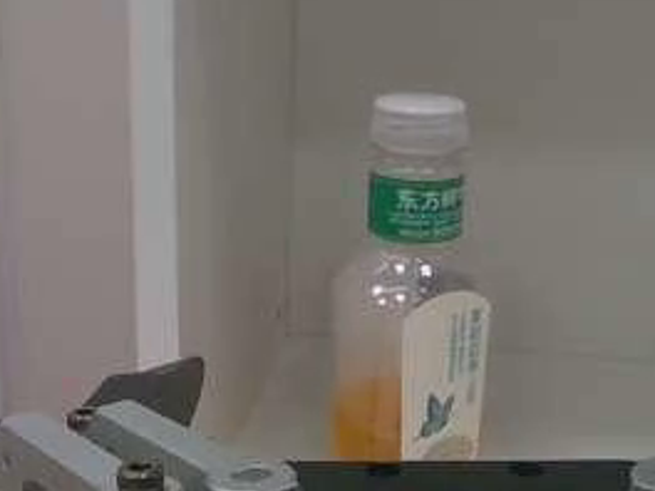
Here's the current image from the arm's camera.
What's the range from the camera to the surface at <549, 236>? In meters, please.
Looks like 0.619 m.
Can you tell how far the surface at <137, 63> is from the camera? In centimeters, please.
I'd estimate 37.7 cm.
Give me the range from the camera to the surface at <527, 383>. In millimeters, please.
The camera is 608 mm from the surface at <527, 383>.
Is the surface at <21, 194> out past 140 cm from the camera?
Nope.
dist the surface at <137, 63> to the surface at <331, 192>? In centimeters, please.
My estimate is 26.9 cm.
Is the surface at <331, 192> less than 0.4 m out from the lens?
Nope.
